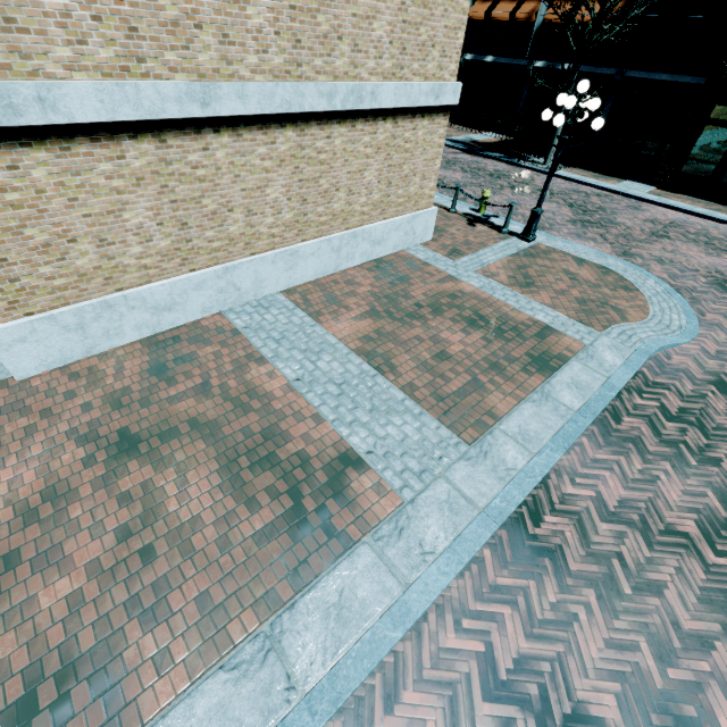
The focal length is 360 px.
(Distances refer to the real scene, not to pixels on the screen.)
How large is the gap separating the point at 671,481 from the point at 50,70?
9.17m

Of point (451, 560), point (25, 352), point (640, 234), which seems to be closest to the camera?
point (451, 560)

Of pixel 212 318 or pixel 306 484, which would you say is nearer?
pixel 306 484

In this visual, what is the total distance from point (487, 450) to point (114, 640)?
4471 mm

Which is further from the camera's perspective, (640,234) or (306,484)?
(640,234)

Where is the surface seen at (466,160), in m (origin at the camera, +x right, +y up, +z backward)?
(5.13, 10.11, -18.12)

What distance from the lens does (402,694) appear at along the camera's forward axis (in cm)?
317

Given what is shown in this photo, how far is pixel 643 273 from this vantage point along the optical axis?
31.7 feet

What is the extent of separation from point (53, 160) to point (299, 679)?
20.6 feet

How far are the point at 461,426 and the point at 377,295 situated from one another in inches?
144

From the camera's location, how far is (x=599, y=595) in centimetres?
385

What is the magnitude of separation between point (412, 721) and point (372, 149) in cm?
860

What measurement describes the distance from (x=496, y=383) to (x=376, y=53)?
20.2ft

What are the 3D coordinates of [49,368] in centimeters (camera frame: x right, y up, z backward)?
(-483, -8, -559)

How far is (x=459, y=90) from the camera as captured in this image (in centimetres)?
799

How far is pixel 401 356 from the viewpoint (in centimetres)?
638

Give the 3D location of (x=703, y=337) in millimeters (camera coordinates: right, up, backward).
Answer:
(7151, 537, -7641)

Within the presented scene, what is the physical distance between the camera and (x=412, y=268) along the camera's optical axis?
8875 mm

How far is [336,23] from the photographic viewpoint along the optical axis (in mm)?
5734

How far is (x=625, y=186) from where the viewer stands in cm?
1580

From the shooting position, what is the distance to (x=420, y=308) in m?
7.57

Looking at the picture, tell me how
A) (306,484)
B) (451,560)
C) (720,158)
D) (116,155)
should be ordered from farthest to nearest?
(720,158) → (116,155) → (306,484) → (451,560)

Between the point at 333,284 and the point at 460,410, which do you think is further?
the point at 333,284
